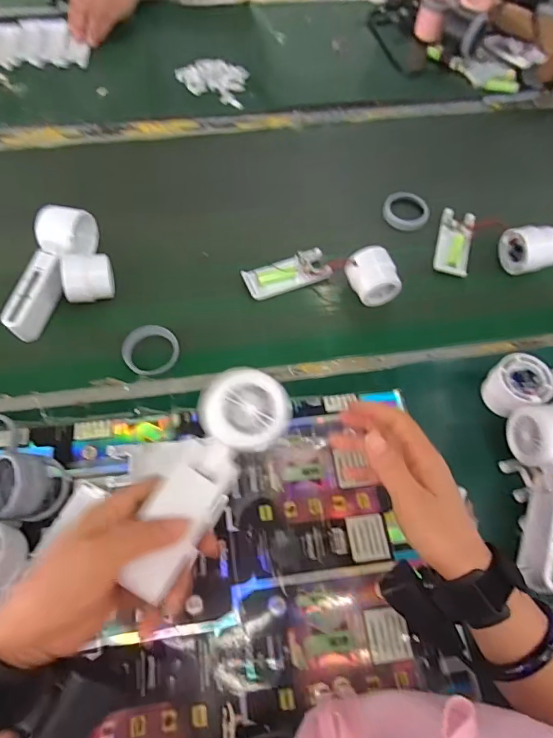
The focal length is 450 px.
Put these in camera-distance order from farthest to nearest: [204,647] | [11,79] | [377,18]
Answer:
[377,18] → [11,79] → [204,647]

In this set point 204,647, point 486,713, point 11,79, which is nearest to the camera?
point 486,713

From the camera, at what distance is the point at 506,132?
681 mm

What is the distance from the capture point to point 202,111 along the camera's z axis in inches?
27.26

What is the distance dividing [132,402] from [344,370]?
233 millimetres

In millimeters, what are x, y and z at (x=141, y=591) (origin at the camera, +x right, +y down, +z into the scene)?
(-82, 135, 276)

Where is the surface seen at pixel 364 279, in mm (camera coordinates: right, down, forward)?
(102, -104, 525)

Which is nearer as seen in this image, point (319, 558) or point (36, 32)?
point (319, 558)

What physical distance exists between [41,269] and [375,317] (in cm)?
40.3

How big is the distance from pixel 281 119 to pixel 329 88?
0.108 m

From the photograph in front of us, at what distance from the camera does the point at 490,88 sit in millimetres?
732

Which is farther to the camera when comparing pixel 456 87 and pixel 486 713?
pixel 456 87

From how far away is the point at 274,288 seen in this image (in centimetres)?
55.9

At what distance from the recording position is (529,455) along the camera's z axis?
1.403 feet

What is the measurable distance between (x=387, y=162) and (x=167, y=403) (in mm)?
490

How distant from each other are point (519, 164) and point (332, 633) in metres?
0.656

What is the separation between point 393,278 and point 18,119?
1.953 feet

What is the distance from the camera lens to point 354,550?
42.1 cm

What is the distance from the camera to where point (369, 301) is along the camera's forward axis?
54.1 cm

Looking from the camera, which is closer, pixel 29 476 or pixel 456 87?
pixel 29 476

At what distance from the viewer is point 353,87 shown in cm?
74.0

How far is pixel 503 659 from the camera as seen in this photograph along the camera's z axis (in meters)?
0.324

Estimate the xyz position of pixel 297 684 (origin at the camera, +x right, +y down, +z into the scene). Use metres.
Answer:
(0.017, 0.259, 0.373)
